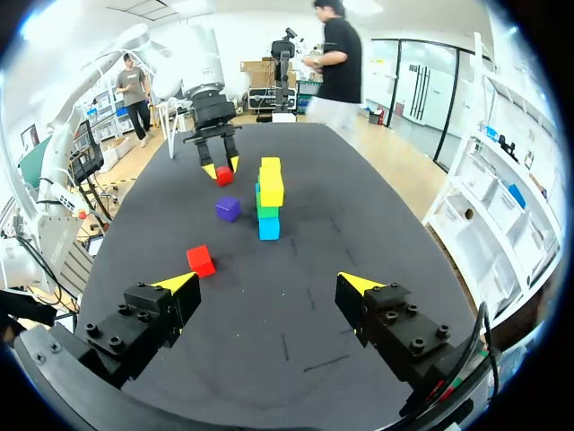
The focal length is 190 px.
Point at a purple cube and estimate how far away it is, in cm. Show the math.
Location: (228, 206)
Edges: (223, 218), (233, 198)
Span in the image = sqrt((233 - 223)^2 + (218 - 198)^2) = 22 px
Actual span ≈ 3.8 cm
Distance from the camera = focal length * actual span / span in the image = 190 * 3.8 / 22 = 32.8 cm
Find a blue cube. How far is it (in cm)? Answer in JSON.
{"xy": [270, 228], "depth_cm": 28.8}
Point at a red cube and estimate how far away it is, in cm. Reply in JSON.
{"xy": [198, 256], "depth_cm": 23.5}
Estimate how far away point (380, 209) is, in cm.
35.8
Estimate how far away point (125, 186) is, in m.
1.726
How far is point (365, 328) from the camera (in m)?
0.062
